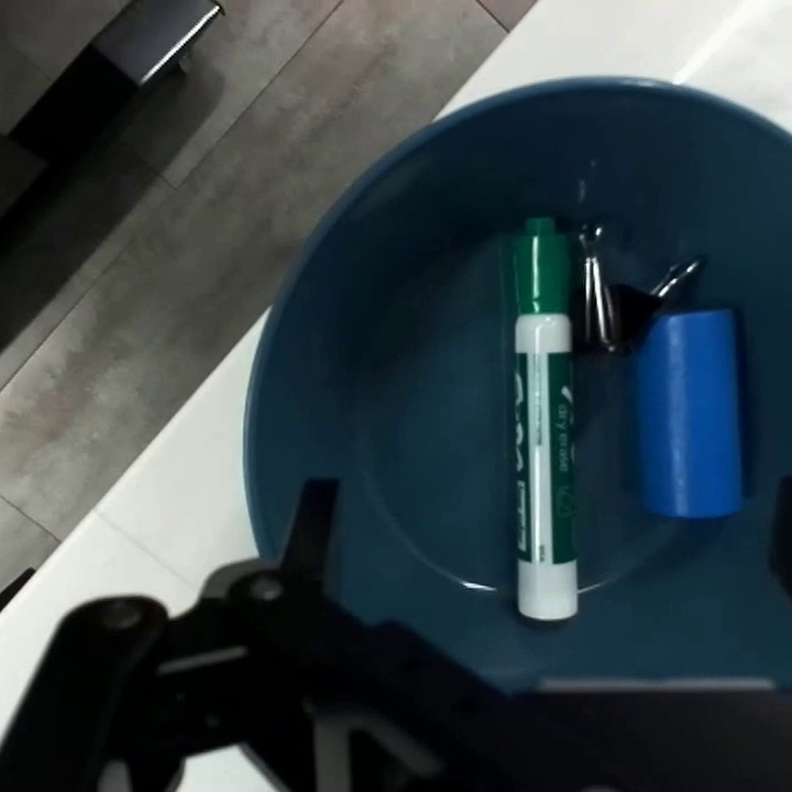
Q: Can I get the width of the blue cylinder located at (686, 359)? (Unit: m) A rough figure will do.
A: 0.03m
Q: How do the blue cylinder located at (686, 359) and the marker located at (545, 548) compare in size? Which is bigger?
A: the marker
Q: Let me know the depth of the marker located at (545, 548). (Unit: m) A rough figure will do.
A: 0.24m
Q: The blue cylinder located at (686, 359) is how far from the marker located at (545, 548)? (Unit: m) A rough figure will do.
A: 0.07m
